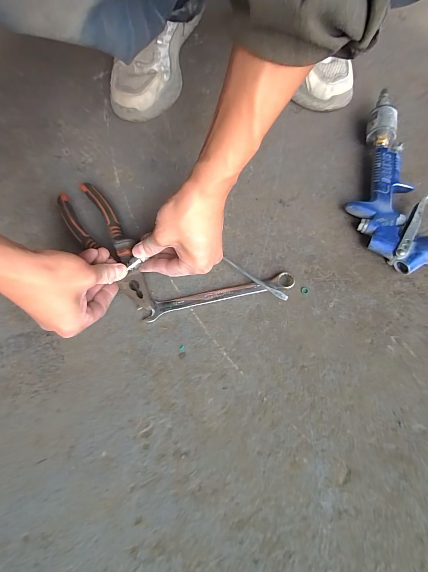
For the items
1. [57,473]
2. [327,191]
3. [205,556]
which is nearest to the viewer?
[205,556]

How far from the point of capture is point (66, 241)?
380 mm

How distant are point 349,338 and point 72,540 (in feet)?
1.09

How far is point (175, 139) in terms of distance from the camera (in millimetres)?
432

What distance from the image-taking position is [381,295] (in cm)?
33.5

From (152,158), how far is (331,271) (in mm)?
300

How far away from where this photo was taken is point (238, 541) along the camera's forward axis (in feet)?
0.83

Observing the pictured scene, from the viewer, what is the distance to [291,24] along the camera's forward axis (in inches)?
6.45

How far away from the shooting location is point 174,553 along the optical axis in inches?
9.93

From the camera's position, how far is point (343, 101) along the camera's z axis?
1.407ft

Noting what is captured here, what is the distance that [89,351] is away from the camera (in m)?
0.32

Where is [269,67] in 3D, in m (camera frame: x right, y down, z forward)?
(0.039, -0.154, 0.202)

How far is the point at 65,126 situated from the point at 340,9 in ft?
1.41

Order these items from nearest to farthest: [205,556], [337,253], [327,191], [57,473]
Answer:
1. [205,556]
2. [57,473]
3. [337,253]
4. [327,191]

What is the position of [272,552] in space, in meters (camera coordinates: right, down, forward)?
(0.051, 0.234, 0.251)

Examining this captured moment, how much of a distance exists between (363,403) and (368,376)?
0.095ft

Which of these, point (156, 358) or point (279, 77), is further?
point (156, 358)

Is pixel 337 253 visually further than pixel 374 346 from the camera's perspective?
Yes

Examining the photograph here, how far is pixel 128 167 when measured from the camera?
16.52 inches

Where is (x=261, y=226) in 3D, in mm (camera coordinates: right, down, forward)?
(62, -78, 373)

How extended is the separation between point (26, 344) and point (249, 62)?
35.1 cm

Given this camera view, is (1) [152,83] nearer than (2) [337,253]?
No

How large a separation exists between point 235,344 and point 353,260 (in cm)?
18.1
